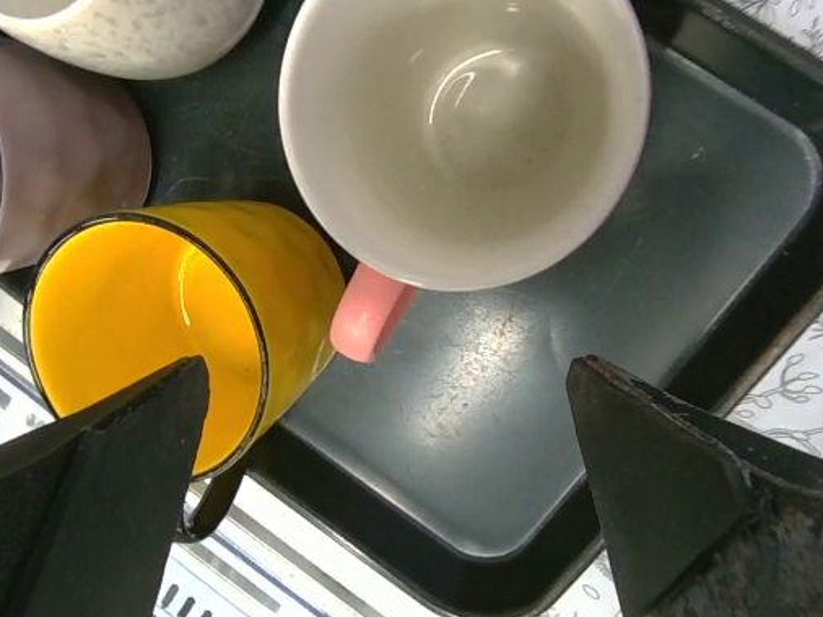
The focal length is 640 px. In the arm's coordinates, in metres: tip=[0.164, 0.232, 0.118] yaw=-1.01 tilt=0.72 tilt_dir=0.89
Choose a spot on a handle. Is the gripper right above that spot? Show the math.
Handle: pixel (376, 300)
Where the gripper would land: (468, 285)
Offset right in the picture: about -0.009 m
Offset up in the picture: about 0.012 m (measured parallel to the ground, though from here the point appears below the landing spot)
Picture right, in the arm's axes = (cos(yaw), sin(yaw)) = (cos(-1.01), sin(-1.01)) = (0.532, -0.847)
Picture up, in the arm's axes = (-sin(yaw), cos(yaw)) = (0.847, 0.532)
Move = offset right * picture right + offset up * picture up = -0.009 * (0.532, -0.847) + 0.012 * (0.847, 0.532) = (0.005, 0.014) m
New position = tip + move = (0.164, 0.232) + (0.005, 0.014) = (0.169, 0.246) m
Distance to move = sqrt(0.005^2 + 0.014^2) = 0.015 m
Lined up (within 0.02 m)? 0.015 < 0.02, so yes
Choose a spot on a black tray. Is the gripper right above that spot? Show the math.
Black tray: pixel (435, 455)
Where the gripper would land: (468, 285)
Offset right in the picture: about -0.013 m
Offset up in the picture: about -0.075 m
Picture right, in the arm's axes = (cos(yaw), sin(yaw)) = (cos(-1.01), sin(-1.01)) = (0.532, -0.847)
Picture up, in the arm's axes = (-sin(yaw), cos(yaw)) = (0.847, 0.532)
Move = offset right * picture right + offset up * picture up = -0.013 * (0.532, -0.847) + (-0.075) * (0.847, 0.532) = (-0.070, -0.029) m
New position = tip + move = (0.164, 0.232) + (-0.070, -0.029) = (0.094, 0.203) m
Distance to move = sqrt((-0.070)^2 + (-0.029)^2) = 0.076 m
Lined up (within 0.02 m)? 0.076 >= 0.02, so no
